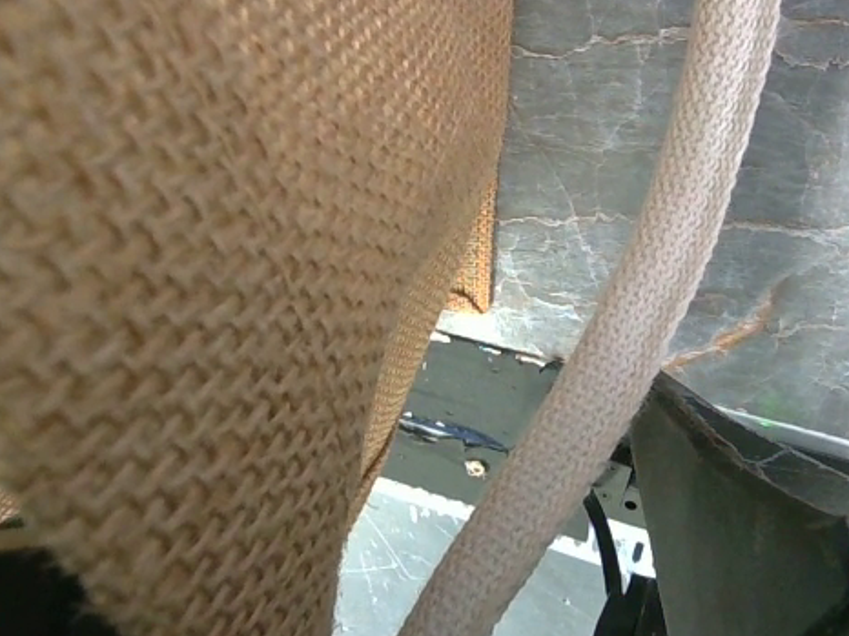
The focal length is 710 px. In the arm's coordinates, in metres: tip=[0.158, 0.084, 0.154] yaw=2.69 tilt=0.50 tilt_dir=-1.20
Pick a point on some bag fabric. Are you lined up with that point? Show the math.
Bag fabric: at (204, 110)
Going straight down, the gripper lands at: (625, 161)
Gap right in the image ≈ -0.001 m
Gap up in the image ≈ 0.075 m
Image right, in the arm's axes = (cos(yaw), sin(yaw)) = (cos(2.69), sin(2.69)) = (-0.900, 0.436)
Image up, in the arm's axes = (-sin(yaw), cos(yaw)) = (-0.436, -0.900)
Move = gap right · image right + gap up · image up = -0.001 · (-0.900, 0.436) + 0.075 · (-0.436, -0.900) = (-0.032, -0.068) m
Goal = tip + move = (0.158, 0.084) + (-0.032, -0.068) = (0.126, 0.016) m
Distance to move = √((-0.032)² + (-0.068)²) = 0.075 m
Lined up (within 0.02 m)? 0.075 ≥ 0.02, so no
